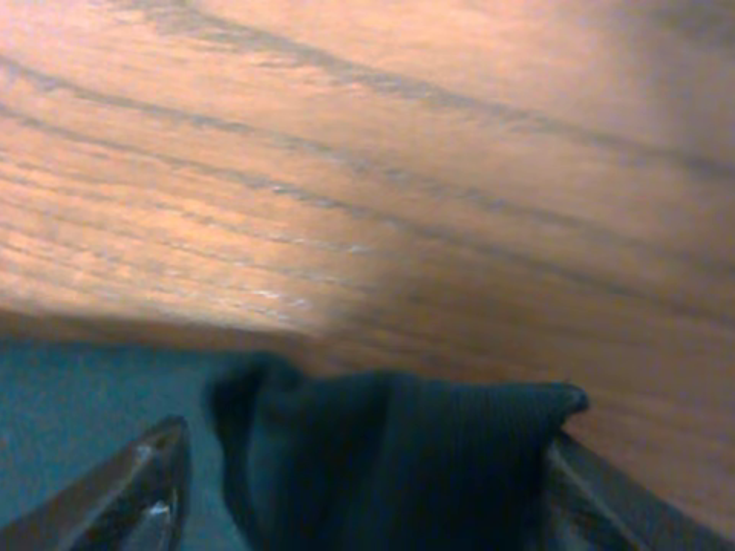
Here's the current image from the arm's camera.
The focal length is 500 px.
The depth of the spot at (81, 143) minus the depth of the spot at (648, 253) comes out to 3 cm.
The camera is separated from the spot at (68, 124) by 13 cm.
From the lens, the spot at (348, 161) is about 11 cm away.
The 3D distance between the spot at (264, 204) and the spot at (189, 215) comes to 2 cm.
